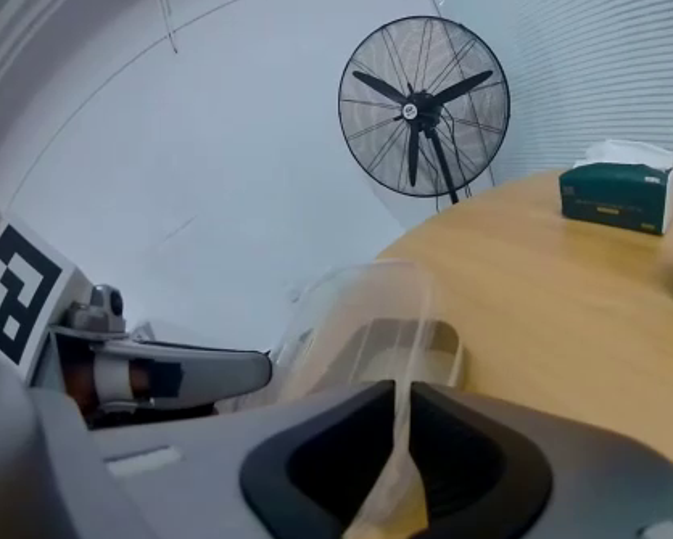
**Check which of the spot at (433, 108) and the spot at (488, 78) is farther from the camera. Tell me briefly.**
The spot at (433, 108) is further.

**Check which of the spot at (569, 401) and the spot at (316, 226) is farther from the camera. Tell me briefly.**
The spot at (316, 226) is further.

**Check which of the spot at (282, 171) and the spot at (208, 332) is farther from the camera. Tell me briefly.**
The spot at (208, 332) is further.

**Guess how far the spot at (609, 251) is from the lens. Report lengths in m. Tell me briefly.**
Estimated at 0.171 meters.

**How long would a straight line from the spot at (488, 78) to the spot at (282, 171) be (m)? Tell me briefly.**
That's roughly 1.085 meters.

